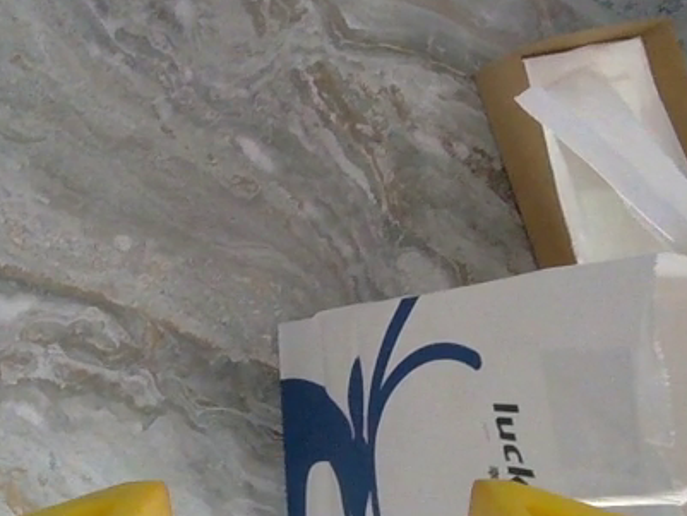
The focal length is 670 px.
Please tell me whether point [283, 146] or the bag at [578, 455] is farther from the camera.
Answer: Point [283, 146]
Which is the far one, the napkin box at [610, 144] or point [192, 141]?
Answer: The napkin box at [610, 144]
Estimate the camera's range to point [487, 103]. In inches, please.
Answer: Approximately 23.1 in
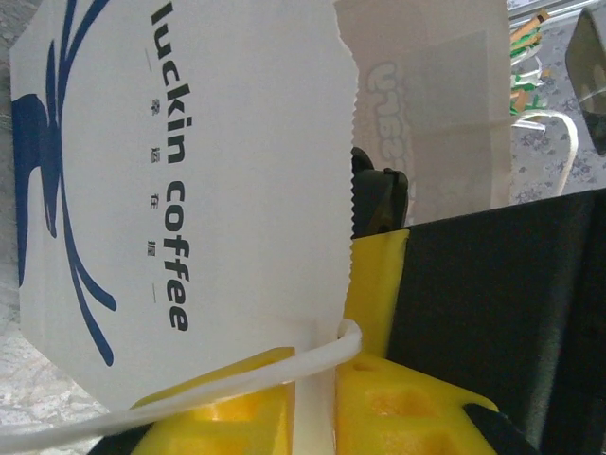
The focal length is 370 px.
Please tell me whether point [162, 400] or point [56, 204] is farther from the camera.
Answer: Point [56, 204]
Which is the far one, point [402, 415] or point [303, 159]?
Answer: Point [303, 159]
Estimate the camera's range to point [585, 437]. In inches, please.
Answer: Approximately 2.7 in
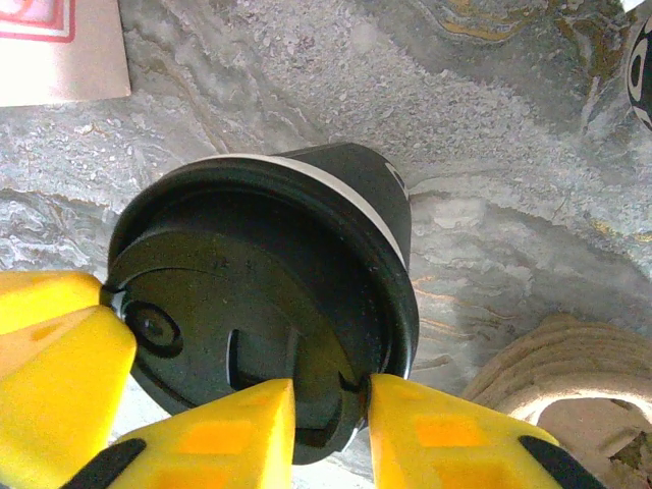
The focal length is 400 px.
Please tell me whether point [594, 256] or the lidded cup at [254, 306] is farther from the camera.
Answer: Point [594, 256]
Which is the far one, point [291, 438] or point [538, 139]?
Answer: Point [538, 139]
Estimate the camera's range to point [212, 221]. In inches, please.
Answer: Approximately 3.6 in
